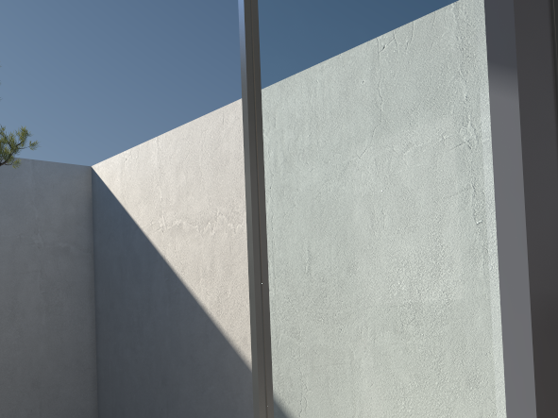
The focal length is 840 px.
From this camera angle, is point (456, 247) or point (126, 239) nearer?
point (456, 247)

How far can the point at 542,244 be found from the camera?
2.45 metres

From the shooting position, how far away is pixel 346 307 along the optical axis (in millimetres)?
2083

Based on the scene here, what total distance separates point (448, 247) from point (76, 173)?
20.7 feet

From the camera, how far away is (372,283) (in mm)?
2154

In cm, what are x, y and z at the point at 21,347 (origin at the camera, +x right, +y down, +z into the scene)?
(-237, 127, 749)

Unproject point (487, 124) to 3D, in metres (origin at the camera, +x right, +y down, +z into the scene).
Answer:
(0.62, -0.25, 2.56)

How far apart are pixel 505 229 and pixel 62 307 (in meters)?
6.07

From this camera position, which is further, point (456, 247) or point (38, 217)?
point (38, 217)

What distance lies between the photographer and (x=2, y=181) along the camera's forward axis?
7662 millimetres

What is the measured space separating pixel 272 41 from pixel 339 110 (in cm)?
25

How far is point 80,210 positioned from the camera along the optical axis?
8.12m

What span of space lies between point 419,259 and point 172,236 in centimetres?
491

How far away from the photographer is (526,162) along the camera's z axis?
8.07ft

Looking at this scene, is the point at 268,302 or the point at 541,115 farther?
the point at 541,115

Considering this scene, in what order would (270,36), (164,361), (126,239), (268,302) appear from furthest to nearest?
(126,239) → (164,361) → (270,36) → (268,302)

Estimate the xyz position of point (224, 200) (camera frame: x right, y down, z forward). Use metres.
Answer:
(-0.42, -0.06, 6.48)

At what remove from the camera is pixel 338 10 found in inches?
87.7

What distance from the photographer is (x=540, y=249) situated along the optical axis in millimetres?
2443

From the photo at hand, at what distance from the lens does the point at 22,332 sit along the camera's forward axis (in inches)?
296

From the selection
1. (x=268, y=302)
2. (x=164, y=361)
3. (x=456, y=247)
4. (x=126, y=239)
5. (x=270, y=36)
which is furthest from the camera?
(x=126, y=239)

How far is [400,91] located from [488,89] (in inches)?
15.4

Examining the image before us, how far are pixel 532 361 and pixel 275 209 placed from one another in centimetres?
92
